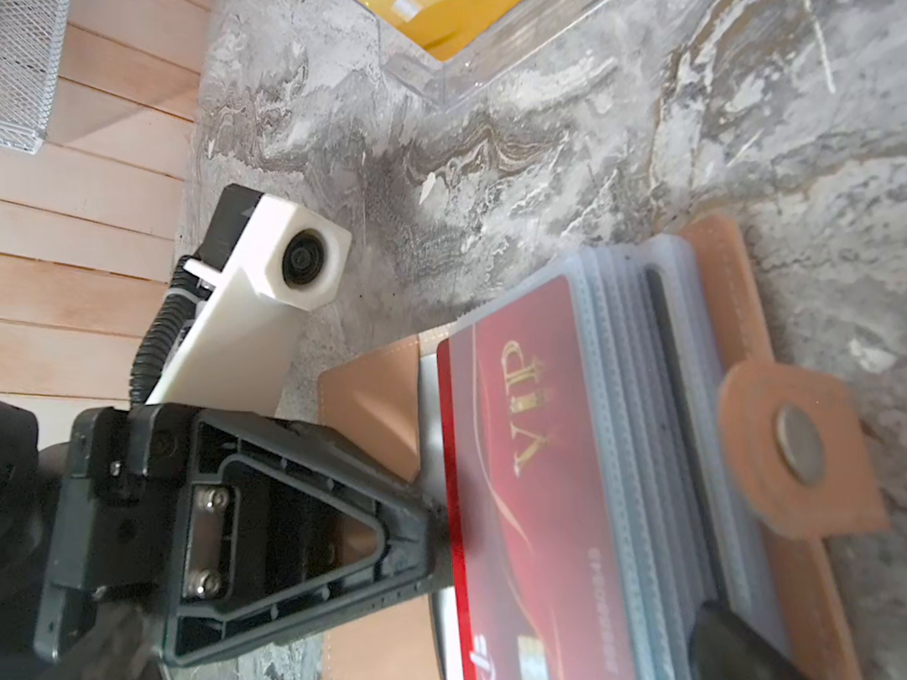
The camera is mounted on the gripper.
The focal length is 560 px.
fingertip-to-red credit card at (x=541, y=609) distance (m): 0.039
